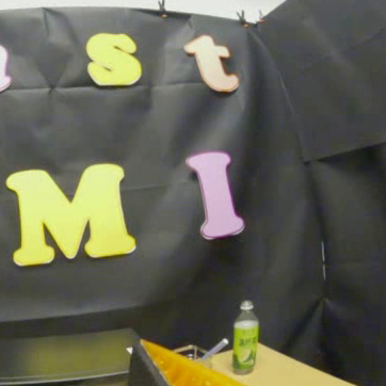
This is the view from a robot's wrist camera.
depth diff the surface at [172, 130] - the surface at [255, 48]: -0.28 metres
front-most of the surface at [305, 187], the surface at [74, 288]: the surface at [74, 288]
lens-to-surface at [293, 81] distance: 1.35 metres
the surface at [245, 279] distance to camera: 1.10 metres
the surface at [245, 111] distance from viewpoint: 1.24 metres
